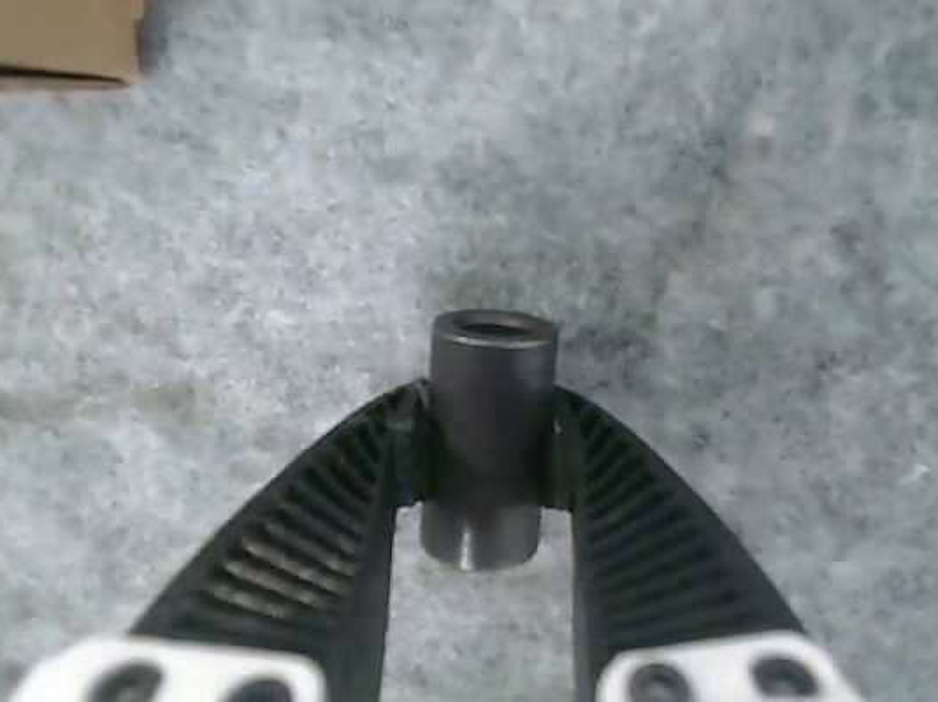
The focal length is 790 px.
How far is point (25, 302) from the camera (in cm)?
13.3
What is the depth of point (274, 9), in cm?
12.3
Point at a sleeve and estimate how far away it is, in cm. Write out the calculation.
Pixel: (490, 388)
Opposite edges: (483, 570), (495, 310)
Apparent size = √((495 - 483)² + (570 - 310)²) = 260 px
Physical size ≈ 3.9 cm
Depth = focal length × physical size / apparent size = 790 × 3.9 / 260 = 11.8 cm
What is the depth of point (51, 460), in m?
0.14
